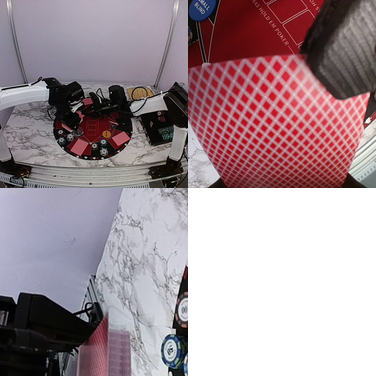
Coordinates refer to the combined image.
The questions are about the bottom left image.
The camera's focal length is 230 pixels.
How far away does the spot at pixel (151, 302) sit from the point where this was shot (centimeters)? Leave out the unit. 35.4
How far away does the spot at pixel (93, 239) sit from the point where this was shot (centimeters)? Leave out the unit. 66.5
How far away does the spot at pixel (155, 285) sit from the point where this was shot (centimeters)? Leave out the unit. 35.1
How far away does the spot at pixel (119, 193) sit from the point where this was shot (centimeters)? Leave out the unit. 59.7
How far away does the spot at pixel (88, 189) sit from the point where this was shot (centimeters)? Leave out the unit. 58.1
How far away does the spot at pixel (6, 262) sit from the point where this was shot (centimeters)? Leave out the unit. 66.0
